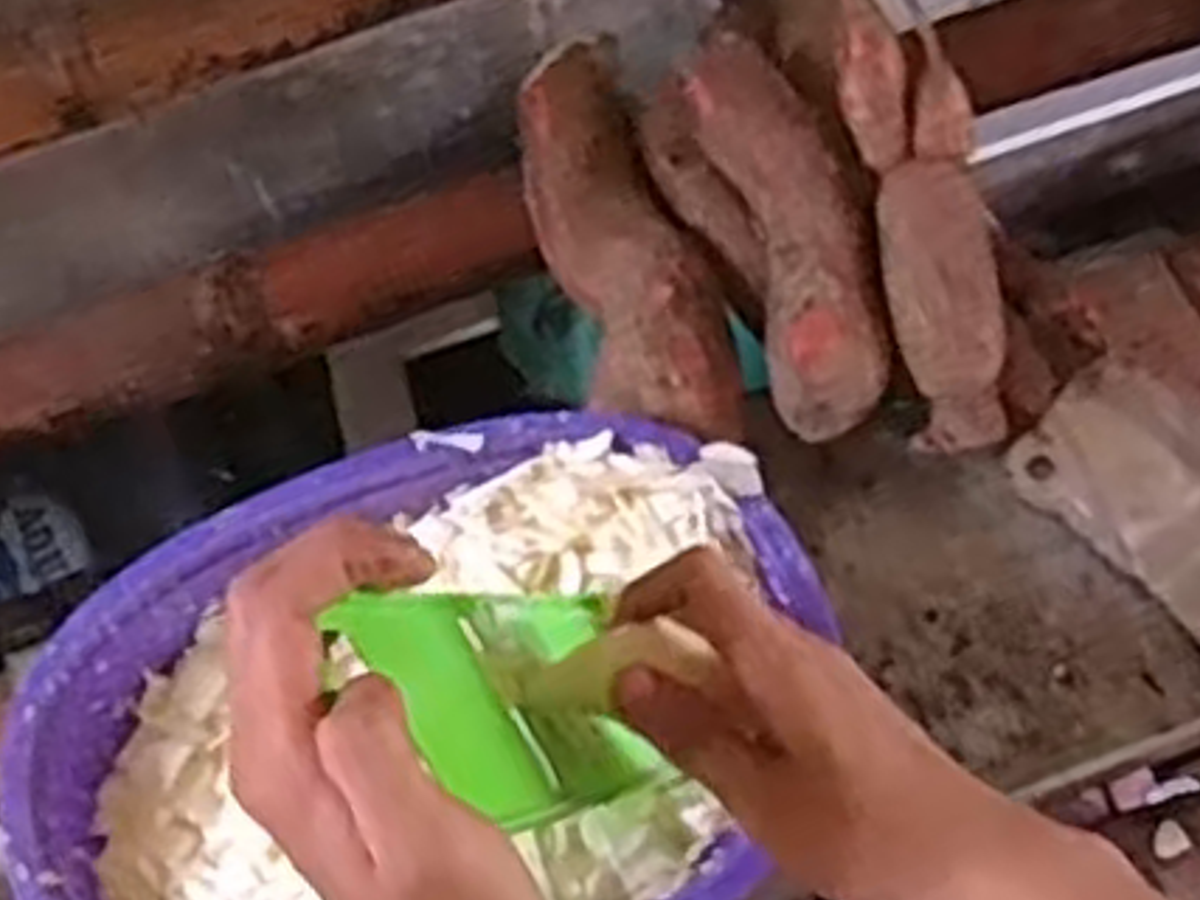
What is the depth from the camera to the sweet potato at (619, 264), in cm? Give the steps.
Edge pixels: (566, 48), (703, 440)
Real size across the line of sight: about 17.7 cm
Size in pixels = sqrt((703 - 566)^2 + (440 - 48)^2) = 415 px
Focal length: about 1660 px
Distance from the camera = focal length * real size / size in pixels = 1660 * 17.7 / 415 = 70.8 cm
